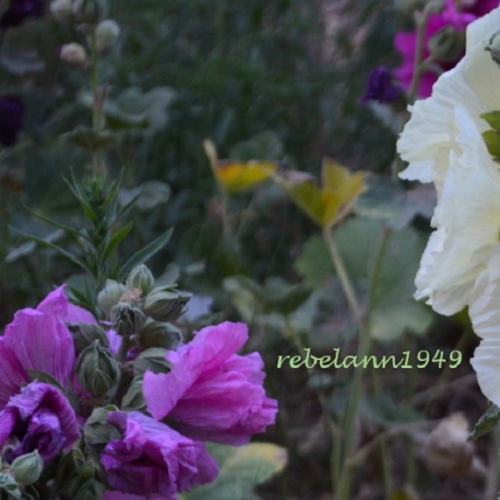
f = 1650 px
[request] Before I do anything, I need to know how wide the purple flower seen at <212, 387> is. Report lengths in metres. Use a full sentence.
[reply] For the purple flower seen at <212, 387>, the width is 0.052 m.
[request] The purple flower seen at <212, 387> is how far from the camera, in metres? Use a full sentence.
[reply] The picture puts the purple flower seen at <212, 387> at a depth of 0.641 m.
